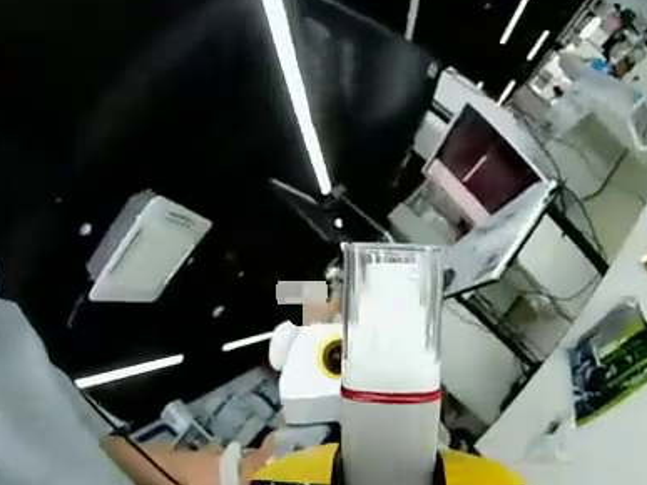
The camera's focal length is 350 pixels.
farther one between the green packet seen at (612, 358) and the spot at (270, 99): spot at (270, 99)
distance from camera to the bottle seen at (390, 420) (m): 0.08
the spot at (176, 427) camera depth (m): 4.09
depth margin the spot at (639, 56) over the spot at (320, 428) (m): 1.30
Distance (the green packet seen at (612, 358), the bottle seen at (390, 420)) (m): 0.34
